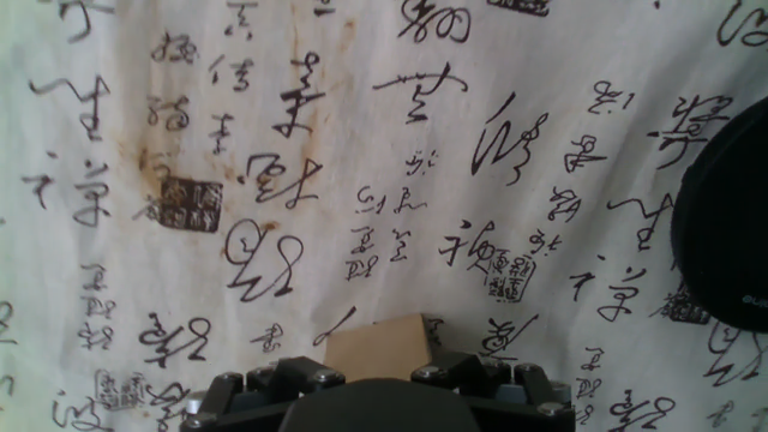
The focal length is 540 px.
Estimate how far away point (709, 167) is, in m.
0.264
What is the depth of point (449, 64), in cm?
25.5
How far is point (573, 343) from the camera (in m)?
0.329
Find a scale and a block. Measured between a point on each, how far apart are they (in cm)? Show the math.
Scale: at (723, 240), depth ~ 28.0 cm
Block: at (383, 349), depth ~ 29.3 cm
Gap across the image ~ 18.5 cm
Depth gap = 29.3 - 28.0 = 1.3 cm
Straight-line distance = sqrt(gap across the image**2 + depth gap**2) = sqrt(18.5**2 + 1.3**2) = 18.5 cm
